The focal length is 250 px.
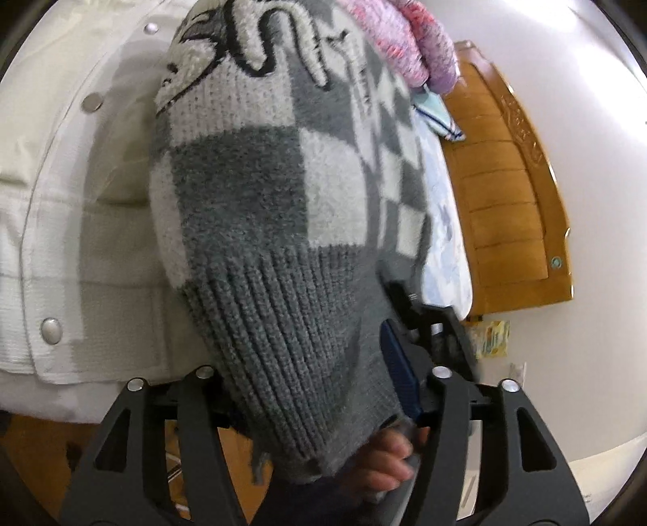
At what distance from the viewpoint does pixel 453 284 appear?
0.763 meters

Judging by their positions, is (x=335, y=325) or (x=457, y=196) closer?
(x=335, y=325)

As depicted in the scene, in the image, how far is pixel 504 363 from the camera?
36.60 inches

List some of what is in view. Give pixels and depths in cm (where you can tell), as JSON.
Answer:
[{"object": "bed", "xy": [449, 242], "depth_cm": 79.4}, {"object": "wooden headboard", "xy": [514, 194], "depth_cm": 85.6}, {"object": "checkered grey-and-white sweater", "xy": [259, 211]}, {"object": "white snap-button jacket", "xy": [68, 251]}]

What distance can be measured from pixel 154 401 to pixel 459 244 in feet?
3.446

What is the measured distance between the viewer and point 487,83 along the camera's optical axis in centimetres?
94.4

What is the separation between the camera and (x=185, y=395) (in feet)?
0.208

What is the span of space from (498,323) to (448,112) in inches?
43.51

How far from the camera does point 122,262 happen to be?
103 mm

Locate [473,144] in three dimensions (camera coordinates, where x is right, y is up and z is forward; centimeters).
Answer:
(74.0, 58.4, 96.9)

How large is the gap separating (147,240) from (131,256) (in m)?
0.014

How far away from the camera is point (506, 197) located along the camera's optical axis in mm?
876

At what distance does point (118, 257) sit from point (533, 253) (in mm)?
1232

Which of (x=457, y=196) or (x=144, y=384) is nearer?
(x=144, y=384)

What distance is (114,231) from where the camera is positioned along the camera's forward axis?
99 mm

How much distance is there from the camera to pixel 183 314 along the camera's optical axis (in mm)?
137

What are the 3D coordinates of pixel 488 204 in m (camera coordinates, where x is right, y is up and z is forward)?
(0.738, 0.261, 0.923)

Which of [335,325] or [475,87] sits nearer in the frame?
[335,325]
